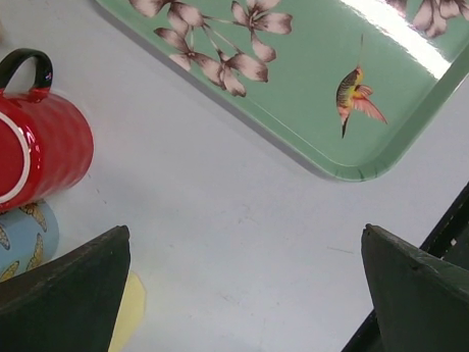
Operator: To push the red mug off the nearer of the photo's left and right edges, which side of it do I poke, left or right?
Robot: right
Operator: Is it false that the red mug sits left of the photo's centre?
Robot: no
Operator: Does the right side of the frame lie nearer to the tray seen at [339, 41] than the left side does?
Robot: yes
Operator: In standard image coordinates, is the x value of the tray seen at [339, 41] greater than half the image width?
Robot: yes
